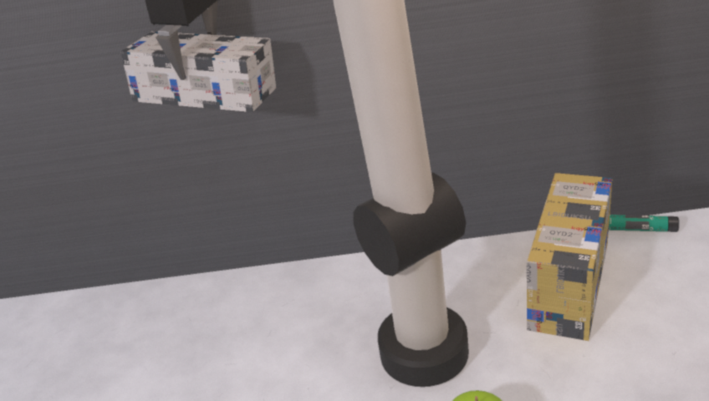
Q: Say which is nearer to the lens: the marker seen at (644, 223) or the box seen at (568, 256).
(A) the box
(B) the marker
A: A
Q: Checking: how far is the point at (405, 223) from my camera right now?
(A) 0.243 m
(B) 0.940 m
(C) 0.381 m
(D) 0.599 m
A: D
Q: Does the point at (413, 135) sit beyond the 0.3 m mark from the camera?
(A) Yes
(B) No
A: A
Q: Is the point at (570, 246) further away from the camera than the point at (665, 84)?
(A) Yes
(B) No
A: B
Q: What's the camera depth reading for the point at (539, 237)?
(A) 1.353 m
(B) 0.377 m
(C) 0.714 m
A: C
